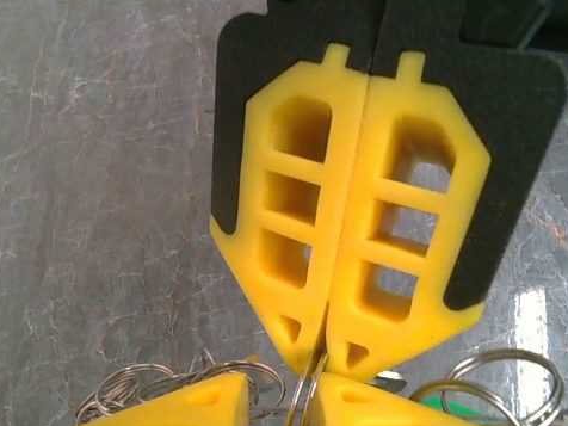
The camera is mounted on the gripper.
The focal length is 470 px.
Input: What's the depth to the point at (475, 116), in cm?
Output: The depth is 6.4 cm.
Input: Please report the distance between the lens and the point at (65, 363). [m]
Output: I'd estimate 0.235 m.
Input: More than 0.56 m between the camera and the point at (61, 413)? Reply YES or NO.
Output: NO
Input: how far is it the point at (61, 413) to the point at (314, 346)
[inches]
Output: Close to 7.5 in.
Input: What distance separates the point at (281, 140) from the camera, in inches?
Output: Maybe 3.2 in.
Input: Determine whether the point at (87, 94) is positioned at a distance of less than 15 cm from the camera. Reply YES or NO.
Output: NO
